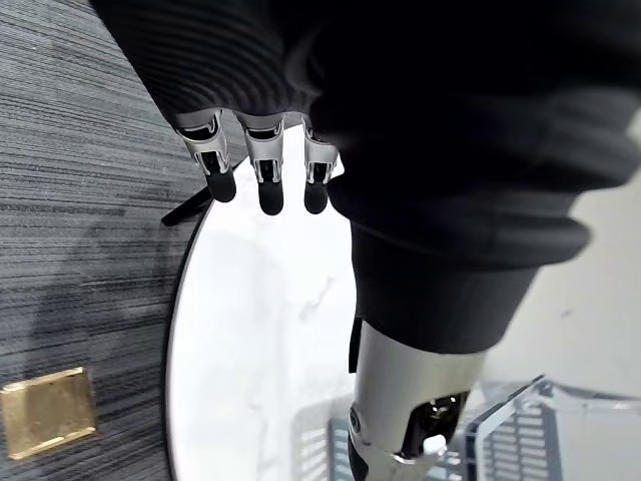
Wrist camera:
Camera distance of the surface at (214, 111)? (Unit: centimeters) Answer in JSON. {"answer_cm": 10.3}
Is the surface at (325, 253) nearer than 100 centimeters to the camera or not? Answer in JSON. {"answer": true}
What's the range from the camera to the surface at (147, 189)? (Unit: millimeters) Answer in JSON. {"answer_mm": 702}
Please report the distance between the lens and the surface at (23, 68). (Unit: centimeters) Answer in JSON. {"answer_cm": 57.6}
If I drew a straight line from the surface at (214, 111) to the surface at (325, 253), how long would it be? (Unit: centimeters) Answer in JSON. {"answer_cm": 34.2}
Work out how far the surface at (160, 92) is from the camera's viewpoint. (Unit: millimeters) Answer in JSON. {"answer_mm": 86}
